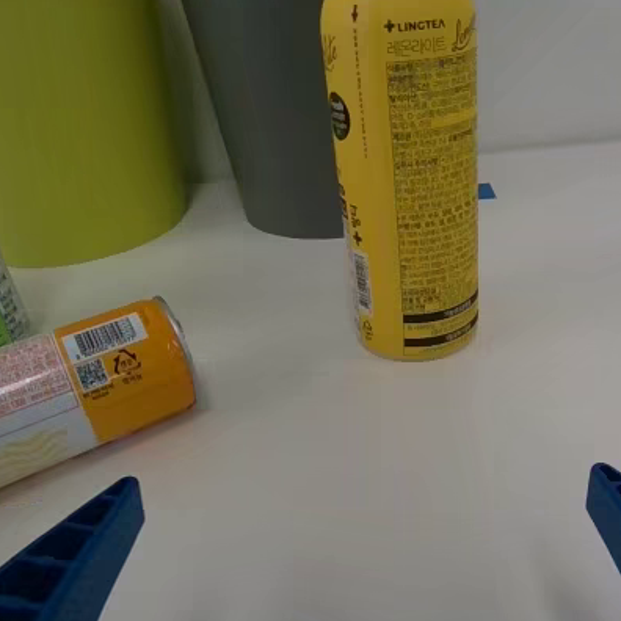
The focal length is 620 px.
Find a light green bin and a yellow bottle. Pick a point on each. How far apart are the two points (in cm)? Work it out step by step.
Light green bin: pixel (72, 76), depth ≈ 38.6 cm
Yellow bottle: pixel (403, 107), depth ≈ 23.5 cm
Offset across the image ≈ 21.2 cm
Depth offset = 38.6 - 23.5 = 15.1 cm
Total distance = sqrt(offset across the image^2 + depth offset^2) = sqrt(21.2^2 + 15.1^2) = 26.0 cm
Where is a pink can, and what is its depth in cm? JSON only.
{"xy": [87, 380], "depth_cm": 23.9}
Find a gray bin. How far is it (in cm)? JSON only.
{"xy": [267, 44], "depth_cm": 36.8}
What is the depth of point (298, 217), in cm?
43.7
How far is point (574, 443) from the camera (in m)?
0.24
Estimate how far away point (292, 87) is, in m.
0.38
